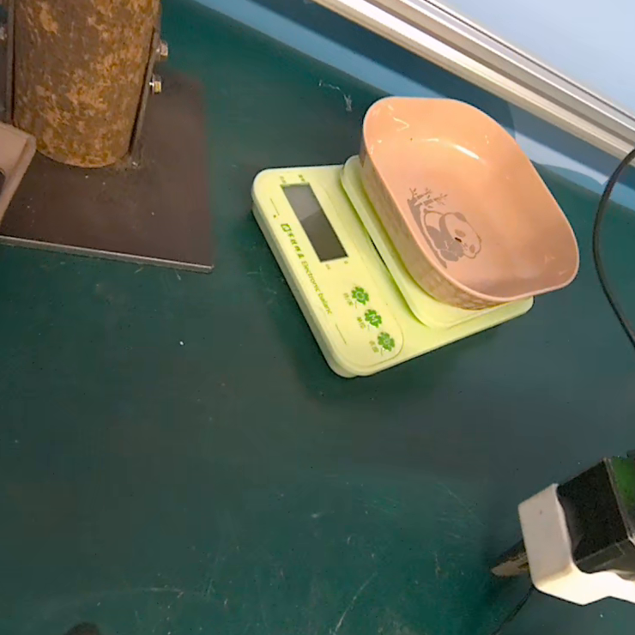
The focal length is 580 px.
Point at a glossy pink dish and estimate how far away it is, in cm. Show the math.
Pixel: (472, 216)
Edges: (402, 98), (518, 298)
Size in the image = √((518 - 402)² + (298 - 98)²) = 231 px
True size ≈ 13.5 cm
Distance from the camera = focal length × true size / size in the image = 580 × 13.5 / 231 = 33.9 cm
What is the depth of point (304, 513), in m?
0.27
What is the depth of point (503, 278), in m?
0.34
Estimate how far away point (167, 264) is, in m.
0.29
